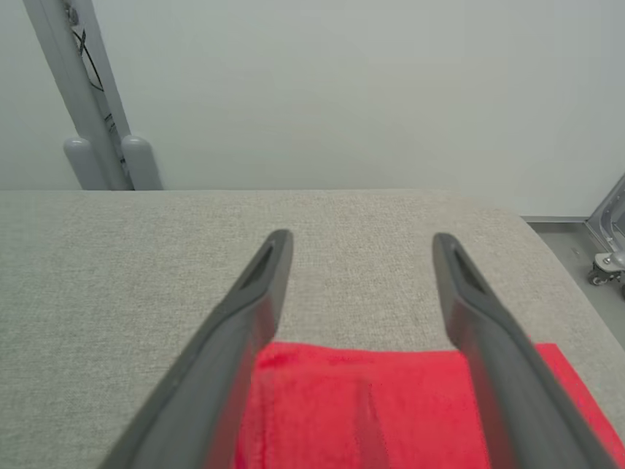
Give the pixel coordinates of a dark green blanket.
I don't see a dark green blanket.

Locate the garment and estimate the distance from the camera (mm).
x=353, y=416, 158 millimetres

